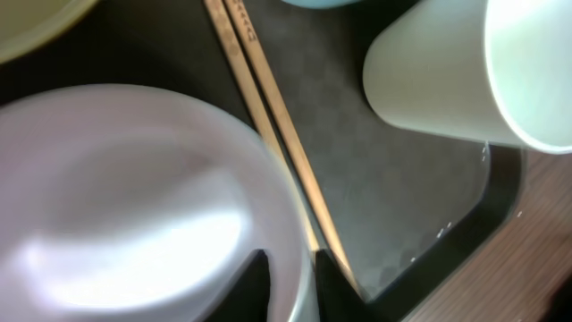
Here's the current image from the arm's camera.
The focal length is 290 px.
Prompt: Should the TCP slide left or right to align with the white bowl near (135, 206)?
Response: Left.

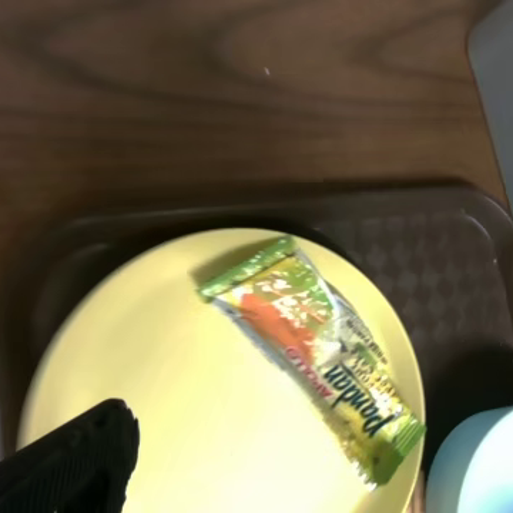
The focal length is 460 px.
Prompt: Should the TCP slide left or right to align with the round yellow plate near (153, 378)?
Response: Left.

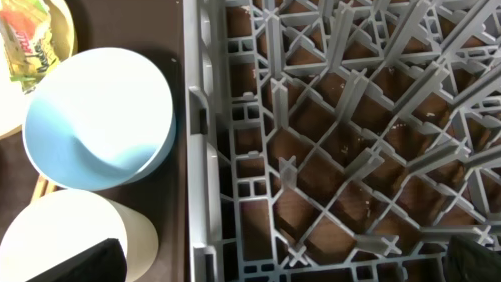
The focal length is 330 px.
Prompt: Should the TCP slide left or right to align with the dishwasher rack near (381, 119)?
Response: Right.

